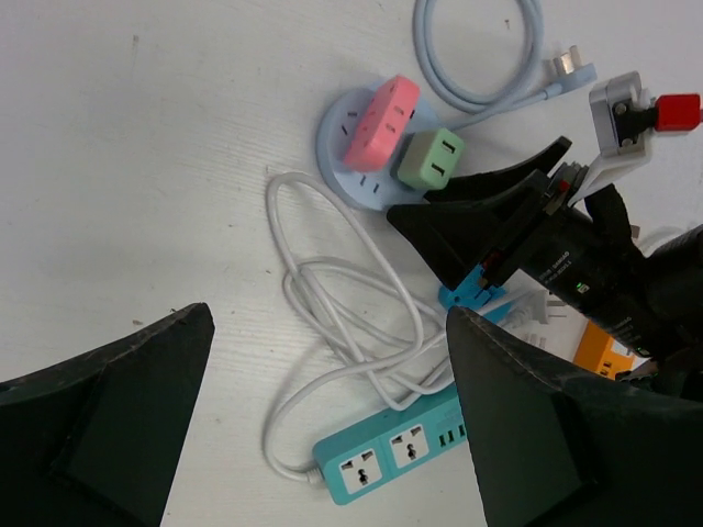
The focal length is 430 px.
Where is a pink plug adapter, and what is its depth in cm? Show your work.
Pixel: (379, 131)
Edges: (359, 171), (405, 78)
Size in the image = √((405 − 359)² + (171 − 78)²) = 104 px
Actual size ≈ 7.0 cm
Depth = focal length × actual size / size in the image = 430 × 7.0 / 104 = 28.9 cm
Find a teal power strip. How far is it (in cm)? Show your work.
Pixel: (389, 444)
Edges: (379, 413), (408, 470)
Size in the image = √((408 − 379)² + (470 − 413)²) = 64 px
Actual size ≈ 5.7 cm
Depth = focal length × actual size / size in the image = 430 × 5.7 / 64 = 38.3 cm
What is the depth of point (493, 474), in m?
0.105
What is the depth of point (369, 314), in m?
0.391
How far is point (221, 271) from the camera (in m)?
0.343
